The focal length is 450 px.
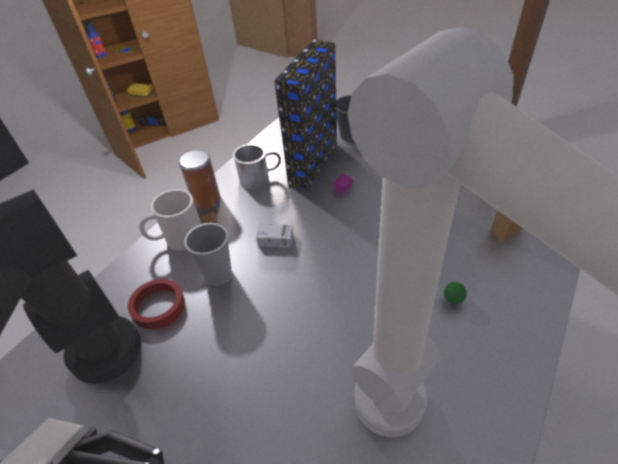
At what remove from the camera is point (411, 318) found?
48.2 centimetres

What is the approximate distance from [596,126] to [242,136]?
6.069 ft

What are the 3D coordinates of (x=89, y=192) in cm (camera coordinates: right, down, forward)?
(-98.2, -17.6, 210.6)

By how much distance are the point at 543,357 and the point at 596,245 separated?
0.553 m

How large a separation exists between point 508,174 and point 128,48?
86.41 inches

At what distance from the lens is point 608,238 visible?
279mm

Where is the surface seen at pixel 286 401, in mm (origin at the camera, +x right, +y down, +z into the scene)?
(-36, 274, 733)

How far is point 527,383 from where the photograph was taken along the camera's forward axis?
72.1 centimetres

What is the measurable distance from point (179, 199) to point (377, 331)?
58.8cm

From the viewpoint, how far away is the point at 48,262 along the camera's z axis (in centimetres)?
52.6

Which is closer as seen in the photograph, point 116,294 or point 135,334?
point 135,334

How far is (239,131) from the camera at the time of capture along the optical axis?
237.6cm

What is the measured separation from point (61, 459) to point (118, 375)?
37.0 cm

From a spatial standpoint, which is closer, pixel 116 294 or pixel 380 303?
pixel 380 303

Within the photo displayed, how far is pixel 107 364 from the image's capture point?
0.764 m

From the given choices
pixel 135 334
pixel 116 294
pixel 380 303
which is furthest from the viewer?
pixel 116 294

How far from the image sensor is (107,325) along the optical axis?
0.753 meters

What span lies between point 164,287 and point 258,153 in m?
0.392

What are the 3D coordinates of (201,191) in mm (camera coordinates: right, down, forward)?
(-235, -88, 1013)

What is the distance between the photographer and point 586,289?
1.574 metres

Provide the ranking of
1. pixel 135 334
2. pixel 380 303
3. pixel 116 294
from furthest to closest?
pixel 116 294, pixel 135 334, pixel 380 303

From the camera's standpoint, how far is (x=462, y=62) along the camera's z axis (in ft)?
0.979
